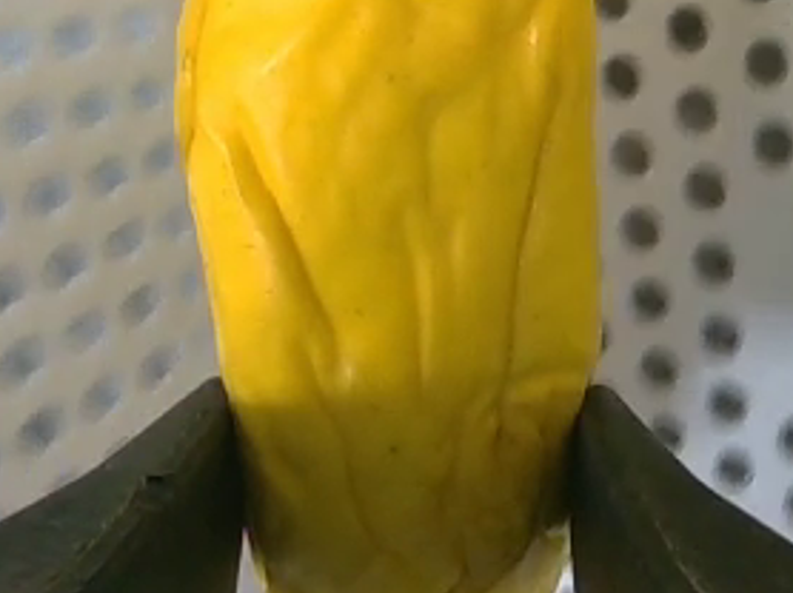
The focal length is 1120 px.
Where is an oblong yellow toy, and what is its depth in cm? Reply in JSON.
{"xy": [383, 106], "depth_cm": 11.1}
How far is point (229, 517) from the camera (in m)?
0.130
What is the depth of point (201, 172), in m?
0.118
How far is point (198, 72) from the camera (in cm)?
11.5
